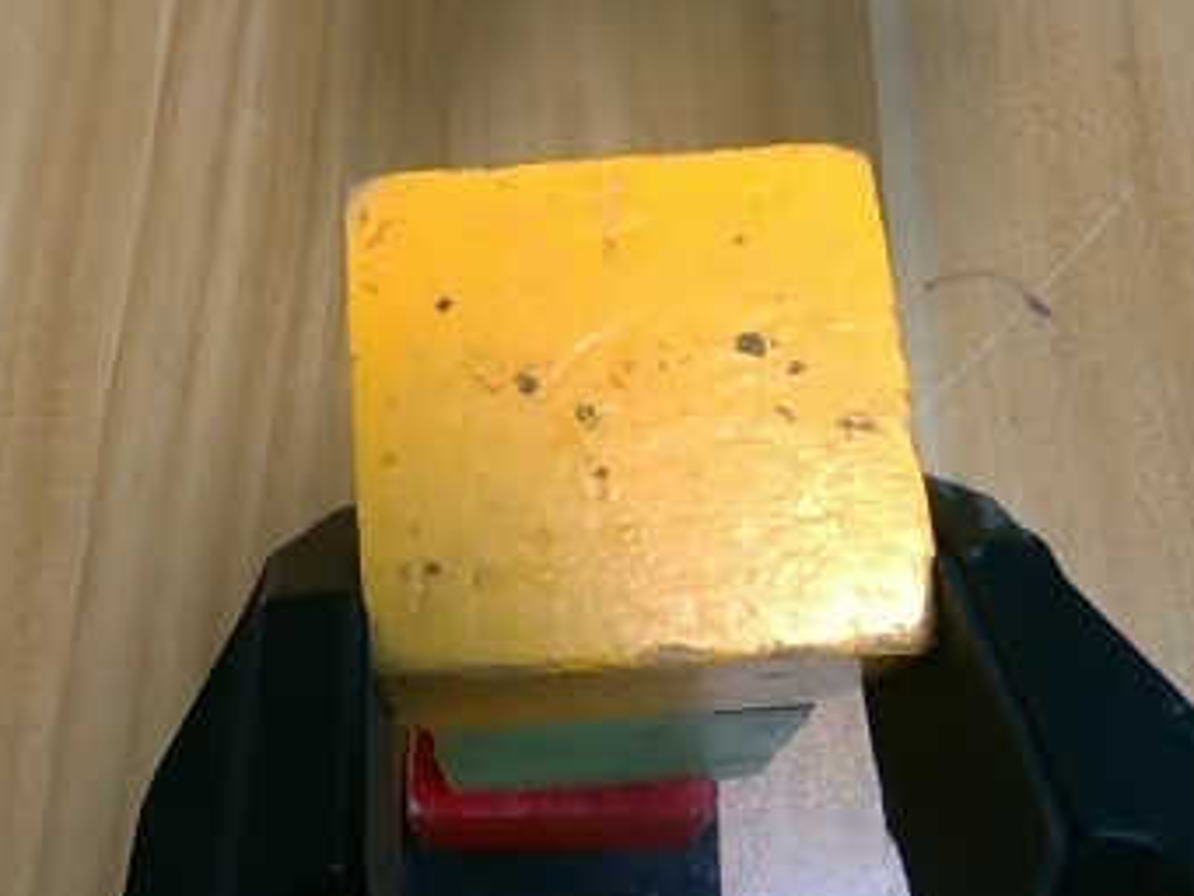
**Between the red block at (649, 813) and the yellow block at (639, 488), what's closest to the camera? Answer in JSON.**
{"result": "yellow block"}

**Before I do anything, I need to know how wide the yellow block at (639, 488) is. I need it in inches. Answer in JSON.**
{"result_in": 1.7}

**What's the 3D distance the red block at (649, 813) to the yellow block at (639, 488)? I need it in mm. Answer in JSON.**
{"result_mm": 83}

